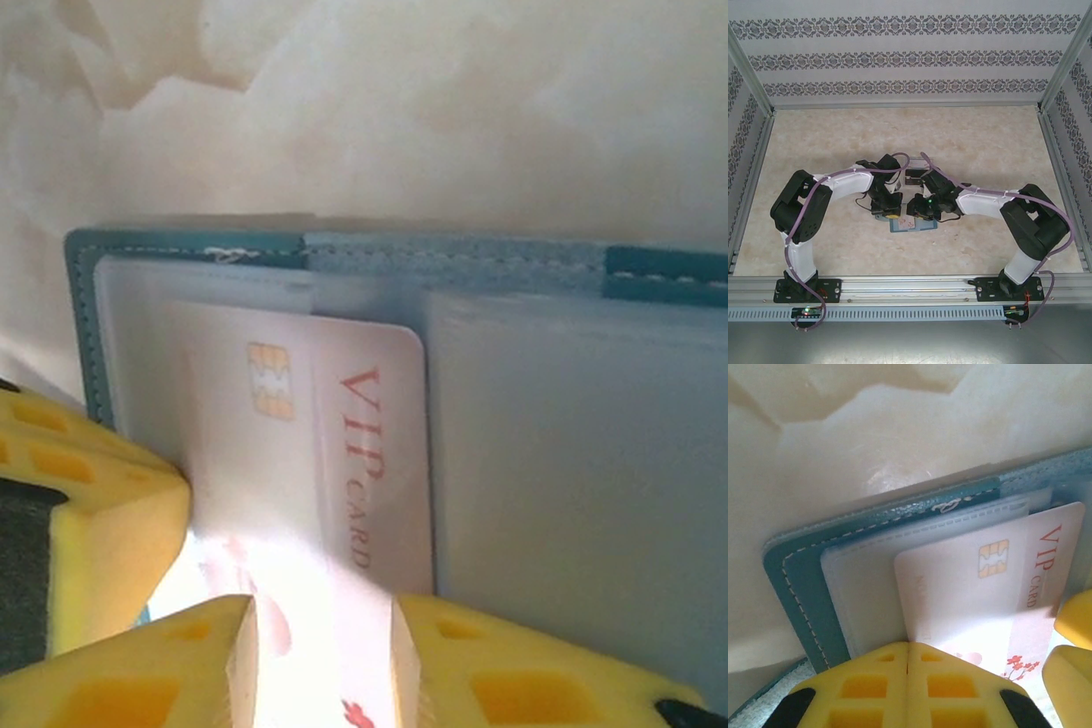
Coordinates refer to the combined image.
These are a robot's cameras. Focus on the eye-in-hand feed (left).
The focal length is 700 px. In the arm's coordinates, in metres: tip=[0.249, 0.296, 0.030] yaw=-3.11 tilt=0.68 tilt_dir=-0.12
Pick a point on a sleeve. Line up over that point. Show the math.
Sleeve: pixel (341, 448)
Going straight down, the gripper lands at: (381, 578)
Error right in the image ≈ -0.008 m
Error up in the image ≈ 0.018 m
Image right, in the arm's axes = (cos(yaw), sin(yaw)) = (cos(-3.11), sin(-3.11)) = (-1.000, -0.032)
Image up, in the arm's axes = (-sin(yaw), cos(yaw)) = (0.032, -1.000)
Move = error right × image right + error up × image up = -0.008 × (-1.000, -0.032) + 0.018 × (0.032, -1.000) = (0.009, -0.018) m
New position = tip + move = (0.249, 0.296) + (0.009, -0.018) = (0.258, 0.278) m
Distance to move = √(0.009² + (-0.018)²) = 0.02012 m
Already lined up (within 0.02 m)? 0.02012 ≥ 0.02, so no
